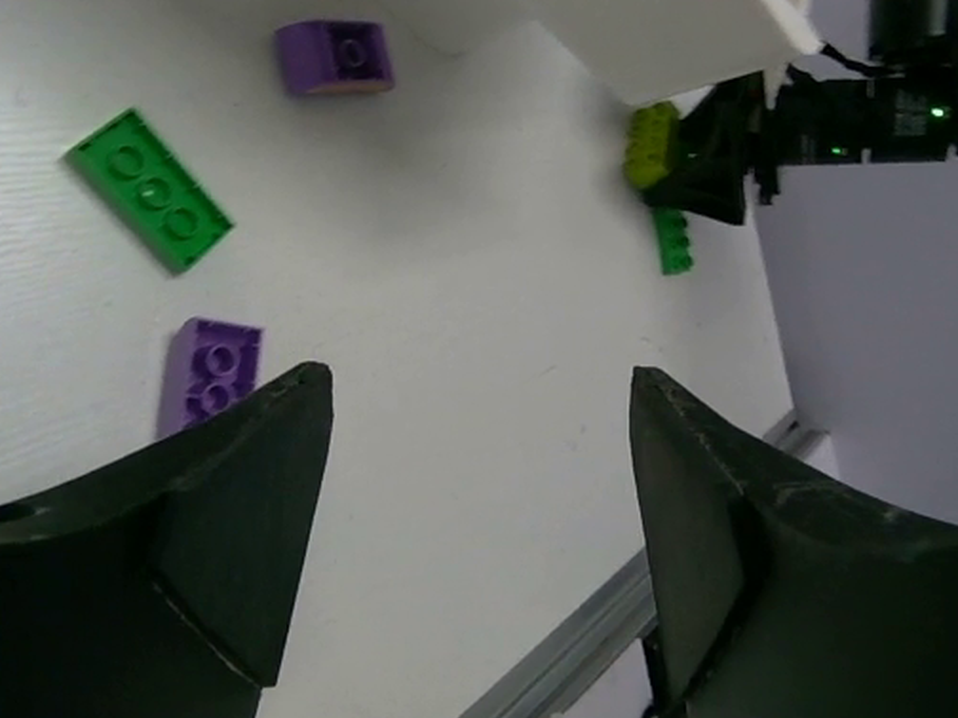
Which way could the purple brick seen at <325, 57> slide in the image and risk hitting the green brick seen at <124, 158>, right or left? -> left
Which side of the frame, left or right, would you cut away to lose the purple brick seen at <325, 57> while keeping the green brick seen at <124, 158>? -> right
